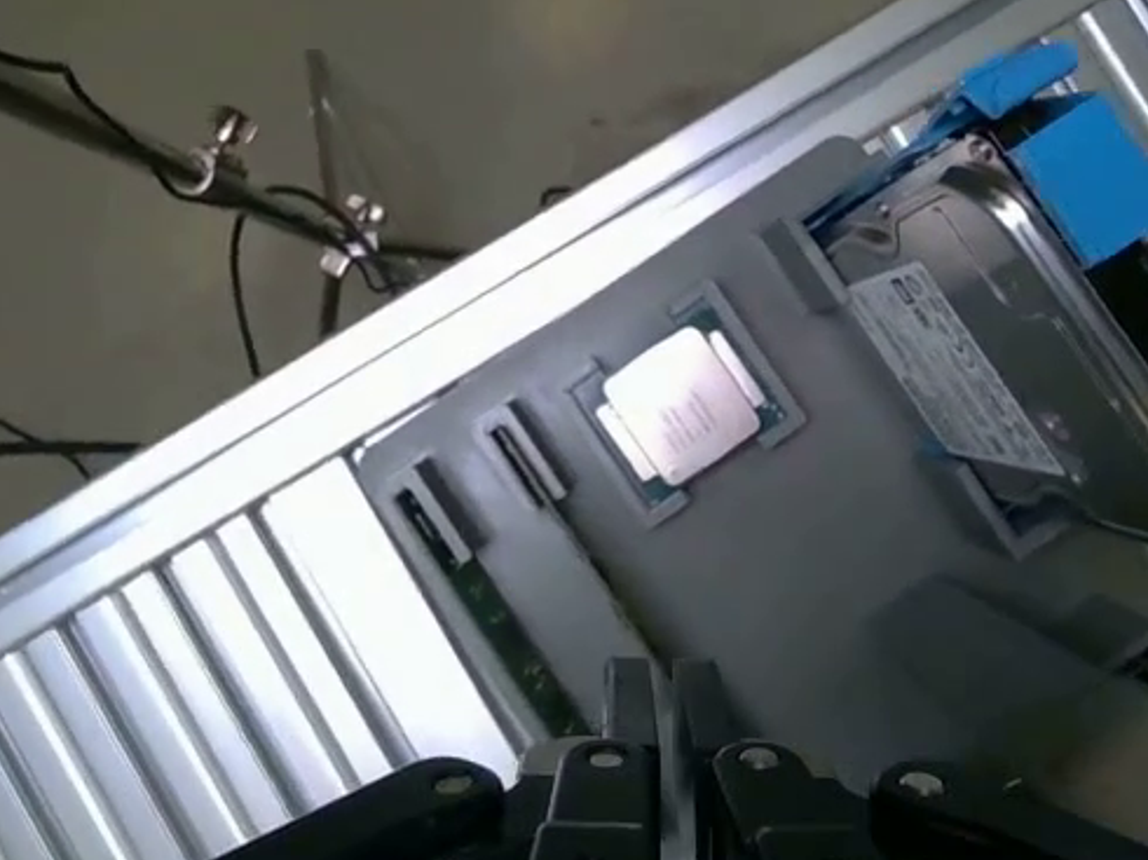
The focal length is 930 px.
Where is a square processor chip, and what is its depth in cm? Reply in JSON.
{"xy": [682, 404], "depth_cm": 30.0}
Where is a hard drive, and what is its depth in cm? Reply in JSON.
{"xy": [1015, 390], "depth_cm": 21.0}
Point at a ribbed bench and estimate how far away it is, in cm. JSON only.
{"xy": [123, 704], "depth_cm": 32.2}
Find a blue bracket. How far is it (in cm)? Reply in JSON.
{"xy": [1083, 155], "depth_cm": 16.3}
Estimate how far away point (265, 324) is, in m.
1.14
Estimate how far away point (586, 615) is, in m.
0.31
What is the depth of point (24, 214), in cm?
116.5
